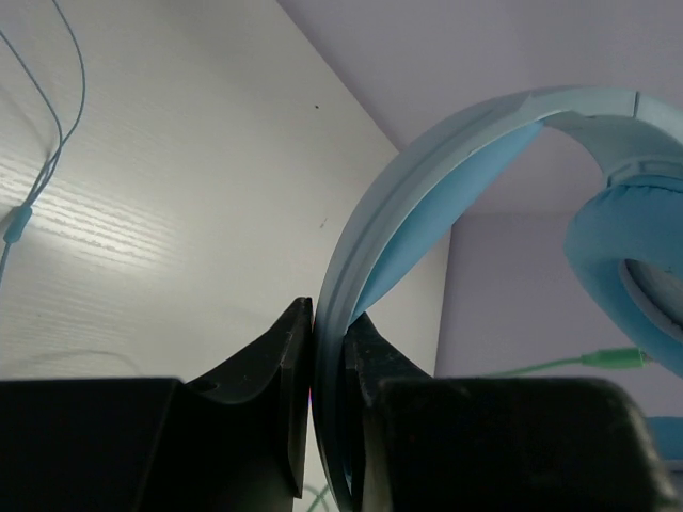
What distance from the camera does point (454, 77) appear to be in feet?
1.670

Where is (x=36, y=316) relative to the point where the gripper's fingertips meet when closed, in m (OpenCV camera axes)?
(-0.181, 0.017, 0.102)

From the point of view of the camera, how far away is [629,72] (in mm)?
454

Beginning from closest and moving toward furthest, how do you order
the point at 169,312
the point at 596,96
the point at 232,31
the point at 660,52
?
the point at 596,96
the point at 169,312
the point at 232,31
the point at 660,52

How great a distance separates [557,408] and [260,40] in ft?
1.495

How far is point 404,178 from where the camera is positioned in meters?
0.115

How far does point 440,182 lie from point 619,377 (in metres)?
0.756

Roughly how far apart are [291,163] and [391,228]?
36.4 centimetres

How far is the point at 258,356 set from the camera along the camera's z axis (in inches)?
3.61

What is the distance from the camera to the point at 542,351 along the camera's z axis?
0.768 metres

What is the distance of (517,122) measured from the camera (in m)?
0.115

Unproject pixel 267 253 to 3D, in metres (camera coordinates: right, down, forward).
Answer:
(-0.078, -0.009, 0.422)

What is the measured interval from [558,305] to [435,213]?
75.6 centimetres

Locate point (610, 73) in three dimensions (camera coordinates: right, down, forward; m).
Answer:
(0.297, -0.211, 0.460)

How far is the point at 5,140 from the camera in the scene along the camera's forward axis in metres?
0.237

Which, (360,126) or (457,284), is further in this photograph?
(457,284)

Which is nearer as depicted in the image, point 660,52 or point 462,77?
point 660,52

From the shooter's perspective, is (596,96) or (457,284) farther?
(457,284)

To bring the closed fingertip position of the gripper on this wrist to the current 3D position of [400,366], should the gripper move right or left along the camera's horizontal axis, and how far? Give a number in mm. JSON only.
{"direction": "right", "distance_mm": 17}

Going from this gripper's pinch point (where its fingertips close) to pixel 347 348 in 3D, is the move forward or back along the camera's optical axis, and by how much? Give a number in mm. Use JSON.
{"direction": "back", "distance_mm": 51}

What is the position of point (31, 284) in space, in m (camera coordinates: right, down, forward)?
(-0.189, 0.013, 0.249)

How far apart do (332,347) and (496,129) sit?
0.243ft

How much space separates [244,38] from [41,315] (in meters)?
0.296

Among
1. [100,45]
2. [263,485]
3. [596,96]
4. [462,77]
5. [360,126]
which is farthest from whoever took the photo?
[360,126]

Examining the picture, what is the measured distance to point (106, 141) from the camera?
285mm

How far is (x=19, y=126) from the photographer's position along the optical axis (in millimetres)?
242

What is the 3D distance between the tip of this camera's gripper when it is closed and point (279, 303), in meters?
0.298
